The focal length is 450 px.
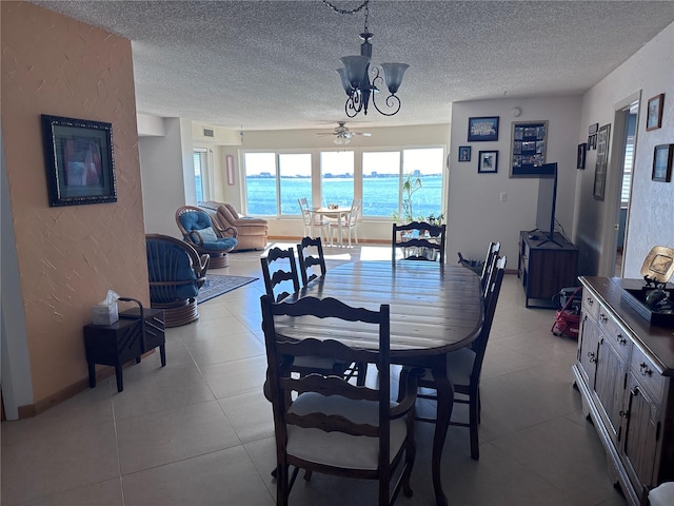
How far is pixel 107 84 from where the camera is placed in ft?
9.96

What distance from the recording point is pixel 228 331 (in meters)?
4.07

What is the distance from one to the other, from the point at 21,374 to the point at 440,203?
7620 mm

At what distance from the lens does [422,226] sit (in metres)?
3.71

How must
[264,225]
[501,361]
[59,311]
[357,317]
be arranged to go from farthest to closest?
[264,225]
[501,361]
[59,311]
[357,317]

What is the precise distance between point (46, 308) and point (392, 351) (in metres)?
2.16

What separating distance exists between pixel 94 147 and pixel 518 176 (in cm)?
495

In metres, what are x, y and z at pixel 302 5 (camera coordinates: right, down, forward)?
(-0.19, -1.38, 2.53)

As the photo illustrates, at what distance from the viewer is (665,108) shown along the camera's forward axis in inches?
114

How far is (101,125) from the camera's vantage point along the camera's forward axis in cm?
299

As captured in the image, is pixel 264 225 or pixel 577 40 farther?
pixel 264 225

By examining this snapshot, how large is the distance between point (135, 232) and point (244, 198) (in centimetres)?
693

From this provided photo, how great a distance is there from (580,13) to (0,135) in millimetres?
3309

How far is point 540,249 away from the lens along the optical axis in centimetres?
452

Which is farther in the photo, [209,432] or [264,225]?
[264,225]

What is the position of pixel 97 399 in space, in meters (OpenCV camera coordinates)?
(-1.51, 0.92, 2.85)

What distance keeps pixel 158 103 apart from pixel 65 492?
5.13 m

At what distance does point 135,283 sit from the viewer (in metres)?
3.42

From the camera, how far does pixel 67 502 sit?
1.95 metres

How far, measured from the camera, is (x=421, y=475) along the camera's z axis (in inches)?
82.5

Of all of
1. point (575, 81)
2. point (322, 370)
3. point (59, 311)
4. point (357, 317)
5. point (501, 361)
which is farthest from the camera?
point (575, 81)

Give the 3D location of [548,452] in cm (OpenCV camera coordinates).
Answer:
(106, 100, 227)
